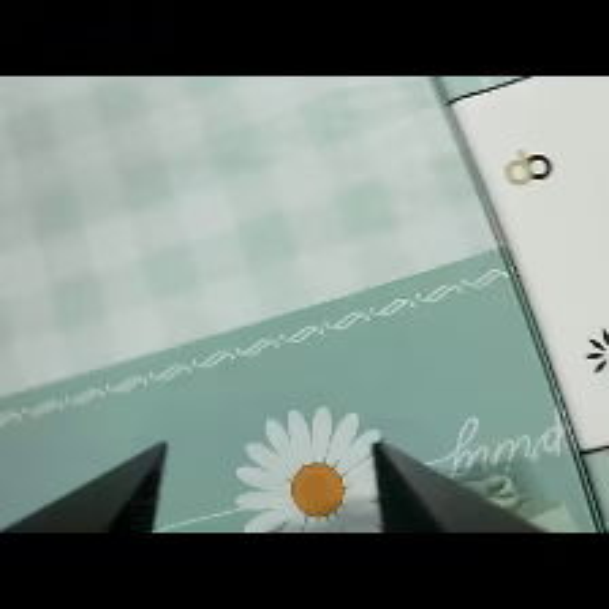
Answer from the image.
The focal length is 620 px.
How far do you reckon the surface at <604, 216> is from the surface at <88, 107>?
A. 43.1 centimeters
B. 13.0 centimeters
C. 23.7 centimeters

A

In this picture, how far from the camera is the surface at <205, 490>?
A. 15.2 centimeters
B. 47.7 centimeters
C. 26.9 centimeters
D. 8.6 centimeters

B

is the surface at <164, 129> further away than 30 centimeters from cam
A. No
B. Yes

B

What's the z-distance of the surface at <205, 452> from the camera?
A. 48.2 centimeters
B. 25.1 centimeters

A

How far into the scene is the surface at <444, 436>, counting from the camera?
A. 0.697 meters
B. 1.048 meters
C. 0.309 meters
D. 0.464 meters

D

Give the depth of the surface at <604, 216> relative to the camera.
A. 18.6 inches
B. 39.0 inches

A

